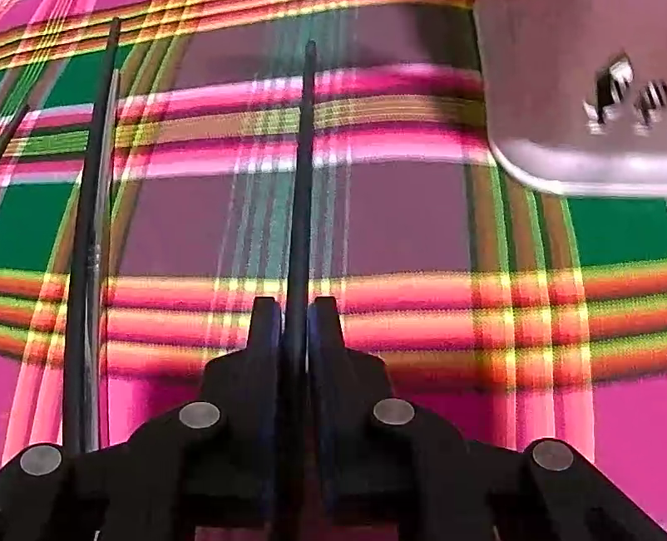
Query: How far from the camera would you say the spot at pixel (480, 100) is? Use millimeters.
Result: 156
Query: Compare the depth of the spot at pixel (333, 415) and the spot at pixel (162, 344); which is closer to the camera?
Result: spot at pixel (333, 415)
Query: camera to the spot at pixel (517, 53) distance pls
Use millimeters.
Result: 123
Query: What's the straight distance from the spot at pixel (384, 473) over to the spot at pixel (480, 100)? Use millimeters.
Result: 124
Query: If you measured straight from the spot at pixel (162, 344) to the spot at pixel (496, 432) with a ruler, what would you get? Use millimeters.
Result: 91
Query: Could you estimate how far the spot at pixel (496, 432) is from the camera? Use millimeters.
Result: 115
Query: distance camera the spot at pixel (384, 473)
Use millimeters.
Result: 76
